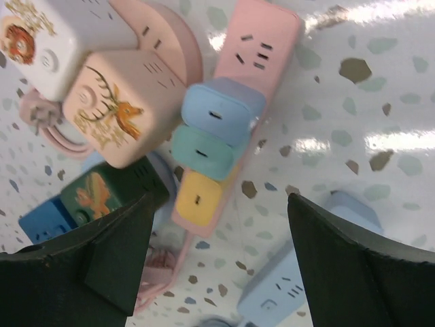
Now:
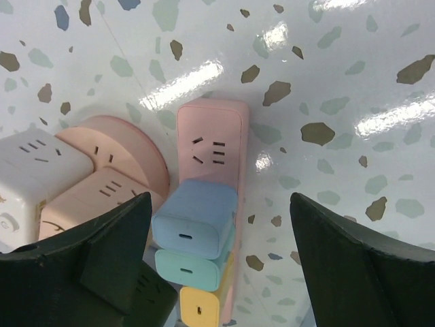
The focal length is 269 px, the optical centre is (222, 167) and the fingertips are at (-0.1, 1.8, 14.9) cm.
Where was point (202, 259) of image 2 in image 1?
[223, 143]
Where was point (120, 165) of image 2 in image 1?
[164, 53]
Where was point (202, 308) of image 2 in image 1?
[202, 198]
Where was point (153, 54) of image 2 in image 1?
out of view
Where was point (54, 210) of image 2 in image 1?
[102, 60]
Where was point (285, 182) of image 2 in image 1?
[307, 112]
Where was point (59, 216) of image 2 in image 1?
[106, 67]
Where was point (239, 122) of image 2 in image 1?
[294, 27]
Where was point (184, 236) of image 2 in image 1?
[213, 115]
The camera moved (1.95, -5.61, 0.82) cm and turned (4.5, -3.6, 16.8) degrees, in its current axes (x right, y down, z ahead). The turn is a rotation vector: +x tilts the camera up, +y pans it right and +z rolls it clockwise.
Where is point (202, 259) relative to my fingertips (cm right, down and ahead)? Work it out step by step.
Same point in image 1: (223, 143)
Lens distortion: small
Without the rotation = (223, 143) rotated by (-4.5, 3.6, -16.8) degrees = (236, 162)
Disparity in y = 162 - 259 = -97 px
Pixels from centre = 162 - 167 = -5 px
Depth = (focal length * move down - pixels from centre * move ahead) / disparity = (269 * (-5.61) - (-5) * 0.82) / (-97) = (-1509.09 - (-4.1)) / (-97) = -1504.99 / (-97) = 15.5 cm
Right of the camera = (x - centre x) * depth / focal length = (202 - 222) * 15.5 / 269 = -1.2 cm
Down from the camera = (y - centre y) * depth / focal length = (259 - 167) * 15.5 / 269 = 5.3 cm
From the fingertips = (right, down, depth) - fingertips = (-1.2, 5.3, 15.5) - (-0.1, 1.8, 14.9) = (-1.1, 3.5, 0.6) cm
Is that point where the fingertips would close? no
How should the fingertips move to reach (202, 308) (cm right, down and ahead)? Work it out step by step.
Same point in image 1: (202, 198)
Lens distortion: small
Without the rotation = (202, 198) rotated by (-4.5, 3.6, -16.8) degrees = (232, 221)
Disparity in y = 221 - 308 = -87 px
Pixels from centre = 221 - 167 = 54 px
Depth = (focal length * move down - pixels from centre * move ahead) / disparity = (269 * (-5.61) - 54 * 0.82) / (-87) = (-1509.09 - 44.28) / (-87) = -1553.37 / (-87) = 17.9 cm
Right of the camera = (x - centre x) * depth / focal length = (202 - 222) * 17.9 / 269 = -1.3 cm
Down from the camera = (y - centre y) * depth / focal length = (308 - 167) * 17.9 / 269 = 9.4 cm
From the fingertips = (right, down, depth) - fingertips = (-1.3, 9.4, 17.9) - (-0.1, 1.8, 14.9) = (-1.2, 7.6, 3.0) cm
Is that point where the fingertips would close? no
